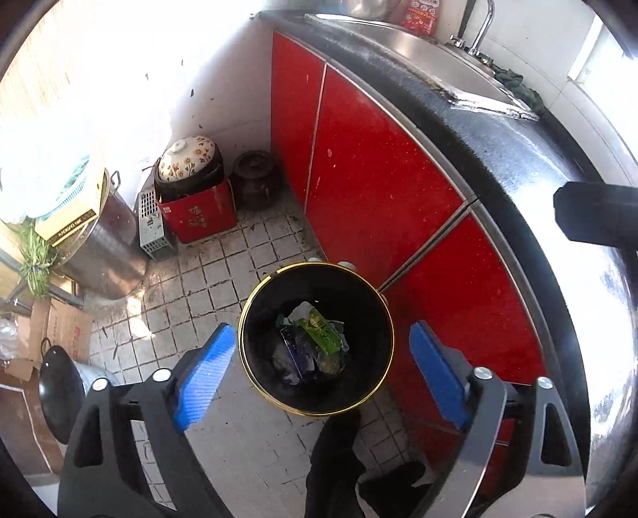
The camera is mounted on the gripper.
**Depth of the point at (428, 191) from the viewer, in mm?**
301mm

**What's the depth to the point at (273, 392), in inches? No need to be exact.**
13in

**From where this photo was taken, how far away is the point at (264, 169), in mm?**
882mm

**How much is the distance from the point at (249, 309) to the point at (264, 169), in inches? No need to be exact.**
27in

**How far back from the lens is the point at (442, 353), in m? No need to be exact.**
0.08m

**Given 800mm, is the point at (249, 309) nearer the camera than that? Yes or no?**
yes

